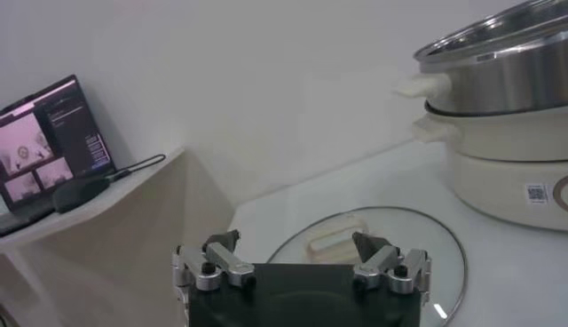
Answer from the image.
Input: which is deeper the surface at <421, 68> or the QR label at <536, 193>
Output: The surface at <421, 68>
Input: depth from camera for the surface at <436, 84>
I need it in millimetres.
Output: 335 millimetres
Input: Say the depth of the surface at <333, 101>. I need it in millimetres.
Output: 679 millimetres
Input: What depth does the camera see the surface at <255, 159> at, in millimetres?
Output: 746 millimetres
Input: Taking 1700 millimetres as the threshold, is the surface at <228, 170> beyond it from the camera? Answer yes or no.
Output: No
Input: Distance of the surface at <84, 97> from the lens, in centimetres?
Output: 72.5 centimetres
